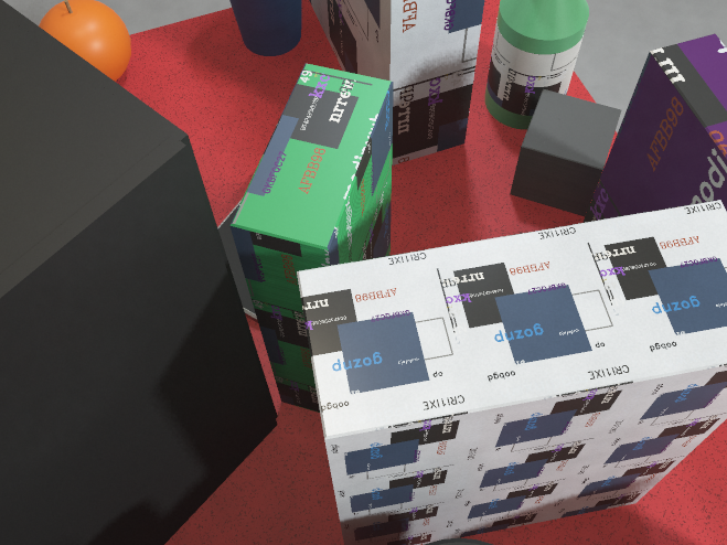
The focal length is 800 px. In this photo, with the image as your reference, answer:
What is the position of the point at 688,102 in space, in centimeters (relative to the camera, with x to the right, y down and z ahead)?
(14.4, -7.5, 35.4)

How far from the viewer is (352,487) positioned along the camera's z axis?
12.00 inches

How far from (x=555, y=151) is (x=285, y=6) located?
22.2cm

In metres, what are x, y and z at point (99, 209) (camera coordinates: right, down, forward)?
(-0.077, -0.019, 0.233)

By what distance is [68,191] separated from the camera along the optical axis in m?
0.24

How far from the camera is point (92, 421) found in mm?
295

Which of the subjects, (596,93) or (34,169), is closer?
(34,169)

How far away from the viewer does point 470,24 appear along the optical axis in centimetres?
46.5

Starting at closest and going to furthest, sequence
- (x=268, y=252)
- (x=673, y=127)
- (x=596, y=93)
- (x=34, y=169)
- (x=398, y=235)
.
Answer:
(x=34, y=169)
(x=268, y=252)
(x=673, y=127)
(x=398, y=235)
(x=596, y=93)

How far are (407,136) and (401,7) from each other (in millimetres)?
111

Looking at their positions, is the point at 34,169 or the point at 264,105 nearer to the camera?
the point at 34,169

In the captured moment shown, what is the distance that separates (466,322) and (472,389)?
2.4 centimetres

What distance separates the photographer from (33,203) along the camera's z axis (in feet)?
0.77

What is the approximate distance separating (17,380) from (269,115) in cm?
36.7

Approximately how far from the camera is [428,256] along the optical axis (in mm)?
285

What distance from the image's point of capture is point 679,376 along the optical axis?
0.866 feet

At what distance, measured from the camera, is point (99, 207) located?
0.764 feet
